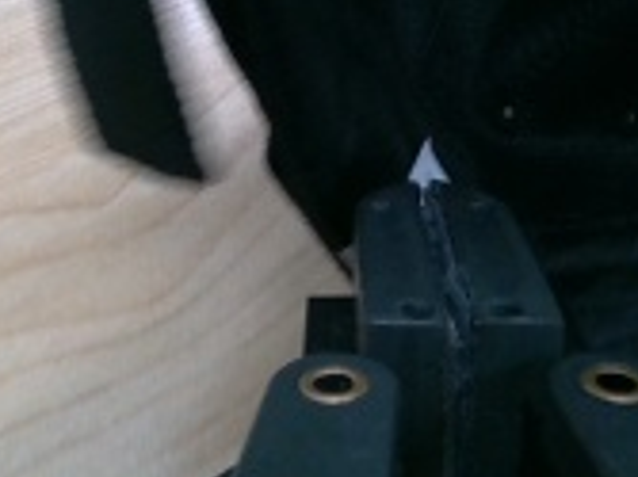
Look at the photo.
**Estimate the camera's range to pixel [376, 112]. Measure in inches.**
approx. 4.4 inches

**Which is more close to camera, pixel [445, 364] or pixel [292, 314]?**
pixel [445, 364]

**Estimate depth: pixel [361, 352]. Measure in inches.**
approx. 3.1 inches

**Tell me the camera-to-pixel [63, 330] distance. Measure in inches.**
approx. 5.6 inches

